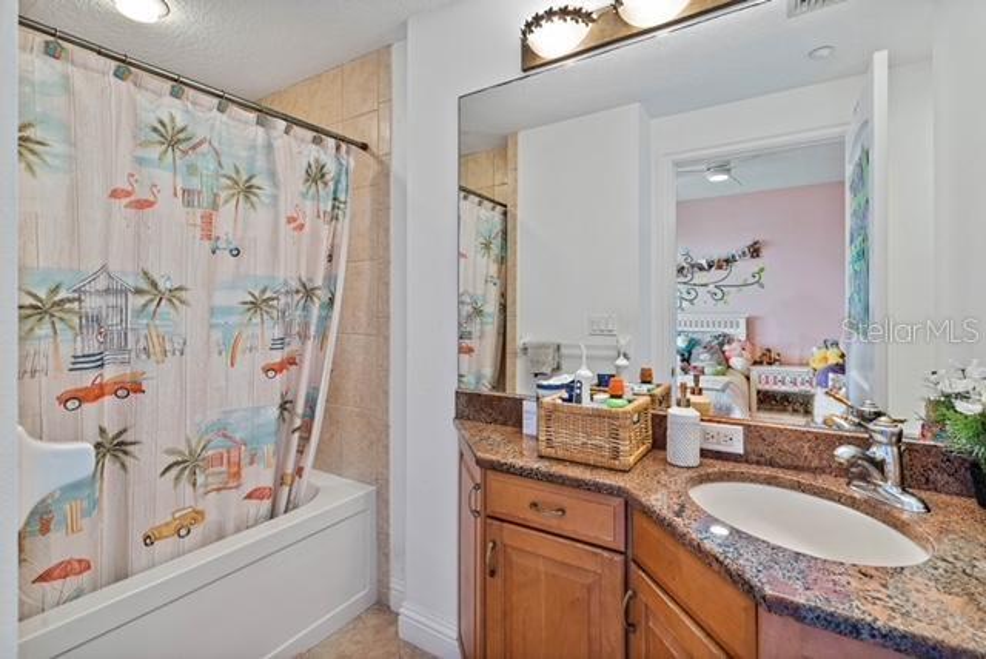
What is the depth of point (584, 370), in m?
1.481
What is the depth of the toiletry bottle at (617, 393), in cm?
137.4
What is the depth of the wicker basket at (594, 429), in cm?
128.8
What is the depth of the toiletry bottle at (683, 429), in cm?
126.8
